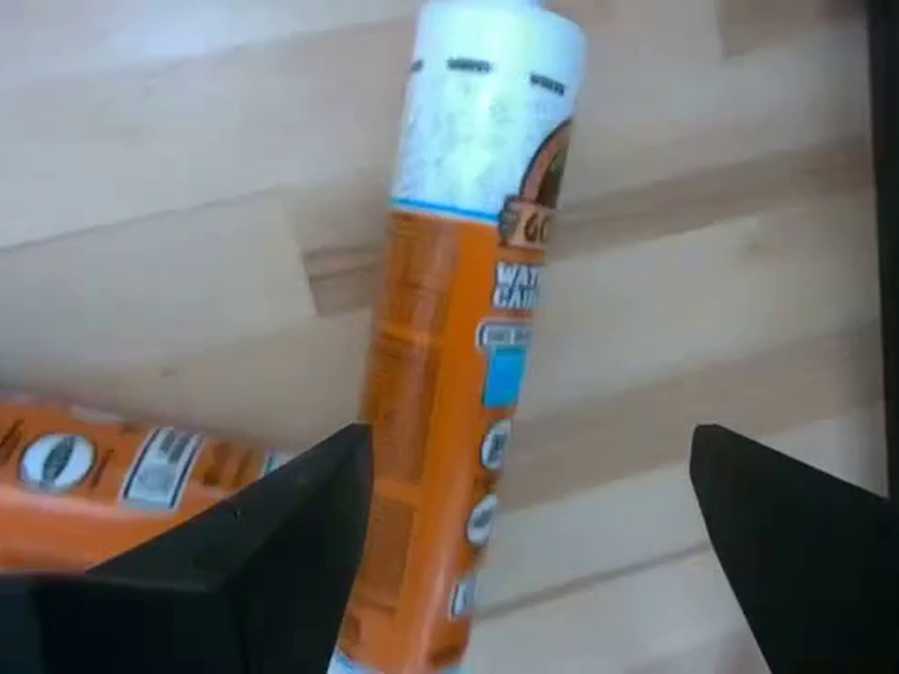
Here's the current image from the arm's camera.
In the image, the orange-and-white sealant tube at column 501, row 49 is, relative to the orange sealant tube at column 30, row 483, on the right.
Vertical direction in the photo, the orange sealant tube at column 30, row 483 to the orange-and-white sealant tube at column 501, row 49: up.
